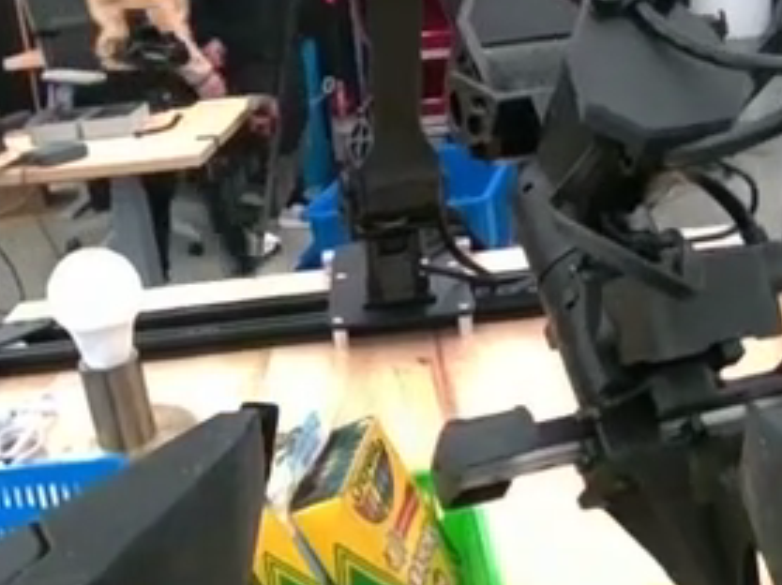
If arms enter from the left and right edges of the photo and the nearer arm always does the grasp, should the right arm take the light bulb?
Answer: no
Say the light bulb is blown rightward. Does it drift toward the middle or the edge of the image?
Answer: the middle
